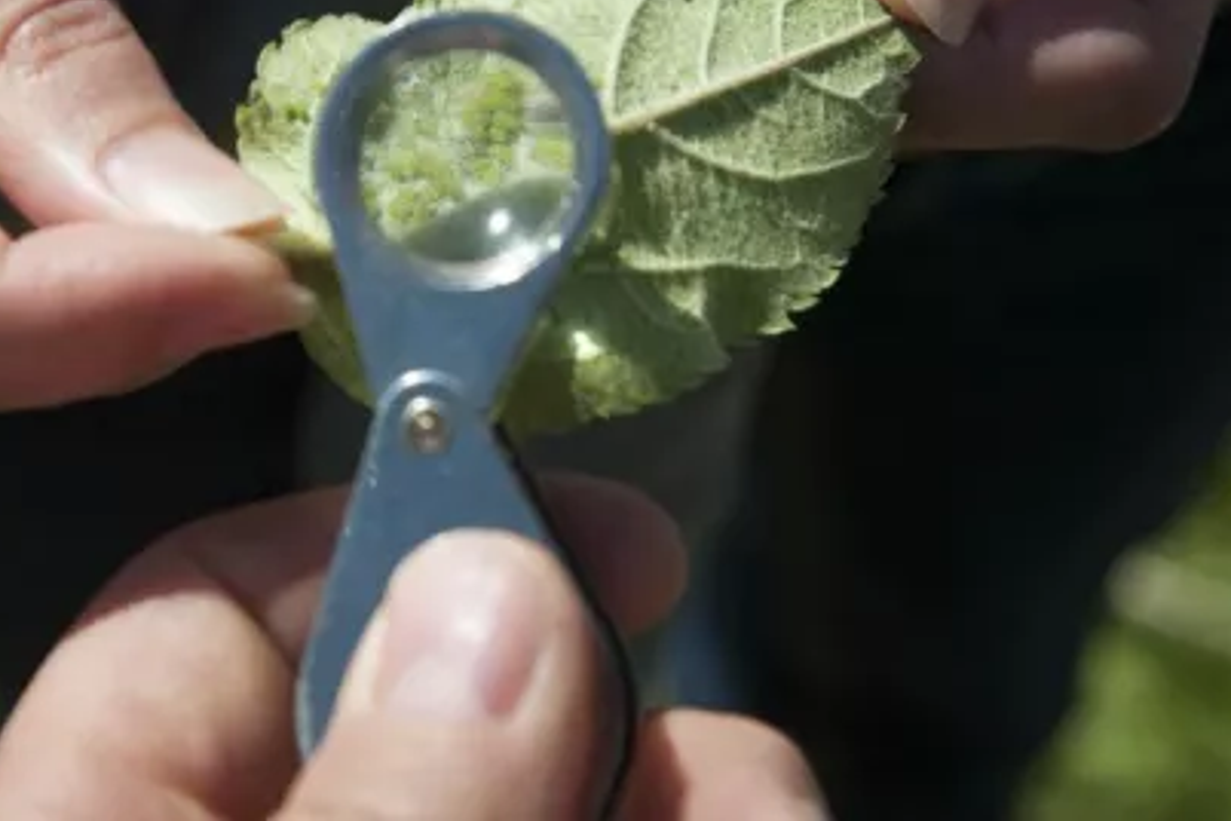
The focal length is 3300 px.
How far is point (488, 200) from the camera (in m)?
0.252
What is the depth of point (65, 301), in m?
0.233
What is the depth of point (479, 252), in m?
0.251
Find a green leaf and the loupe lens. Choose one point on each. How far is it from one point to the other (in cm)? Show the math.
Green leaf: at (684, 142), depth ≈ 26.0 cm
Loupe lens: at (466, 160), depth ≈ 25.1 cm
Gap in the image plane ≈ 1.7 cm
Depth gap = 26.0 - 25.1 = 0.9 cm
Distance = √(gap in the image plane² + depth gap²) = √(1.7² + 0.9²) = 1.9 cm
